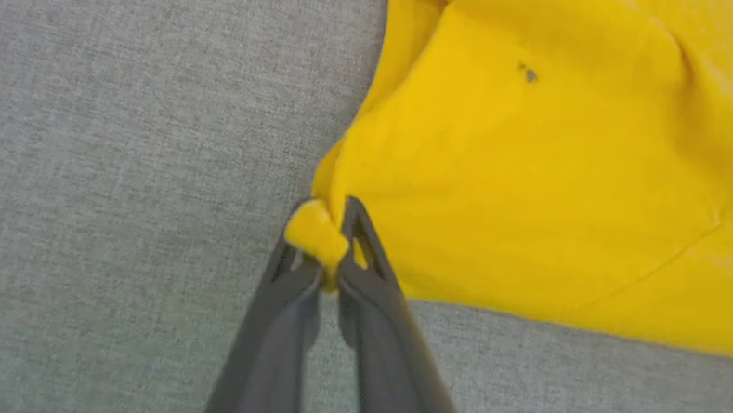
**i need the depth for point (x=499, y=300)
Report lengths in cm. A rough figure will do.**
About 14 cm from the camera.

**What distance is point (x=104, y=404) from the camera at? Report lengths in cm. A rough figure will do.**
Depth: 11 cm.

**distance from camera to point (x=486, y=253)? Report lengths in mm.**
I'd estimate 139 mm.

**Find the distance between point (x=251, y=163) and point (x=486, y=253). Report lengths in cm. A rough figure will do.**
Roughly 7 cm in a straight line.

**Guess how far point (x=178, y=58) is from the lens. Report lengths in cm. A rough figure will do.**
Close to 13 cm.

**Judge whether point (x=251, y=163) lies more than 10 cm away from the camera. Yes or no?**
yes

